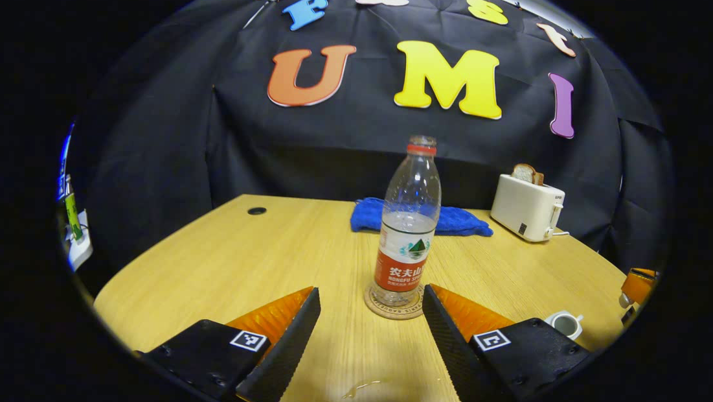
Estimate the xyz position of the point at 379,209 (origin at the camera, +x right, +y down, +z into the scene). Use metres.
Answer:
(0.061, 0.024, 0.541)

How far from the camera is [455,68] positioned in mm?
478

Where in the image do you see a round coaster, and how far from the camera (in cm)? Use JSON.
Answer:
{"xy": [390, 312], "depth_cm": 21.0}

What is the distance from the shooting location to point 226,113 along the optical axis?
596 mm

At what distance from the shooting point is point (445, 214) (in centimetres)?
48.5

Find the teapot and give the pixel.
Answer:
(566, 324)

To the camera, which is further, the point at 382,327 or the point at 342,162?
the point at 342,162

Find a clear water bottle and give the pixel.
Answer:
(408, 229)

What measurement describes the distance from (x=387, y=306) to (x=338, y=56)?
2.486ft

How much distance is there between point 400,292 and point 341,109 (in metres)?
0.563

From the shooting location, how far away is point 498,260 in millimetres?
309

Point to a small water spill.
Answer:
(363, 388)

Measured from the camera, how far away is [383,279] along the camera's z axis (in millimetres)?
217

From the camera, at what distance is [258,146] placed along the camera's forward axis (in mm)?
620

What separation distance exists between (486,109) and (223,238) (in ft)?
2.651

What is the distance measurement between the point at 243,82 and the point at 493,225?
3.249 feet

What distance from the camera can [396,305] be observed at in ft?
0.719

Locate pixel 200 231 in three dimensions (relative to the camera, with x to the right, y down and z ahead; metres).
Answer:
(-0.354, 0.073, 0.365)

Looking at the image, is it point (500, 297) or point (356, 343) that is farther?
point (500, 297)

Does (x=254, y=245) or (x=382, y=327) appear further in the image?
(x=254, y=245)

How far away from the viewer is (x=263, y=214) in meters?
0.507
